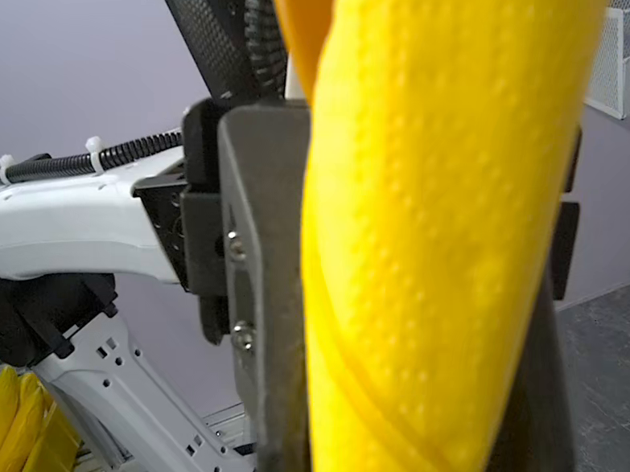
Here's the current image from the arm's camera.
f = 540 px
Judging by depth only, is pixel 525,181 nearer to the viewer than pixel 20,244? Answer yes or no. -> yes
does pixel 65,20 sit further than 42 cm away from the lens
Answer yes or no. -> yes
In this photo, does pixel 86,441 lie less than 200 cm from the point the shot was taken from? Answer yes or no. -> yes
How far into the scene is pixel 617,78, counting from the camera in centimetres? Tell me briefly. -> The camera is separated from pixel 617,78 by 54.5 cm.
